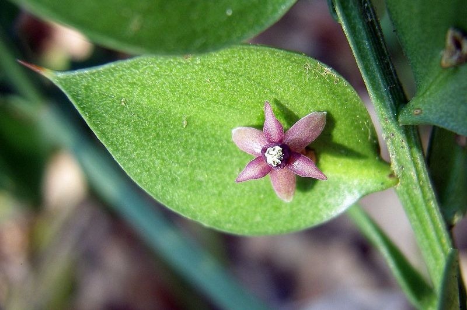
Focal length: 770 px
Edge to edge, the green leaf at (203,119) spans 1.2cm.
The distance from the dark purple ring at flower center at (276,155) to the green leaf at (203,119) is 0.6cm.
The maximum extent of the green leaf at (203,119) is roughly 2.5cm.
